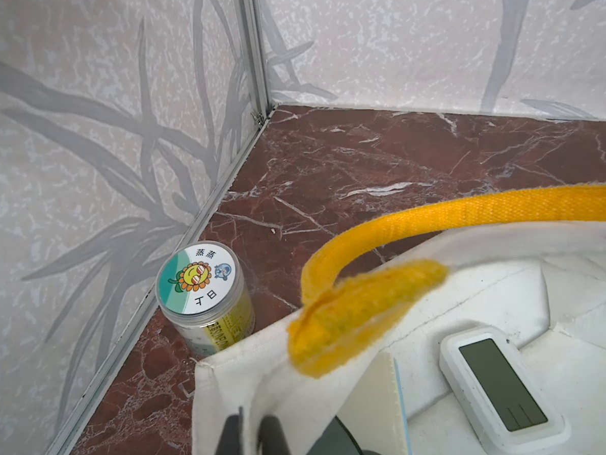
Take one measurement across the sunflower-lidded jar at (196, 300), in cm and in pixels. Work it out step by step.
Real span ≈ 7.7 cm
Edges: (163, 312), (245, 284)
Span in the image = √((245 - 163)² + (312 - 284)²) = 87 px
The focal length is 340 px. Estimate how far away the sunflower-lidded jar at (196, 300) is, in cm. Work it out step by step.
Depth = focal length · real span / span in the image = 340 · 7.7 / 87 = 30.1 cm
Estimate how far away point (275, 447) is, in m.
0.080
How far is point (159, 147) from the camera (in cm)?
46.8
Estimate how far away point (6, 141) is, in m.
0.295
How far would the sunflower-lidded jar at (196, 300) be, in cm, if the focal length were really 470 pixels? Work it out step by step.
Depth = focal length · real span / span in the image = 470 · 7.7 / 87 = 41.6 cm
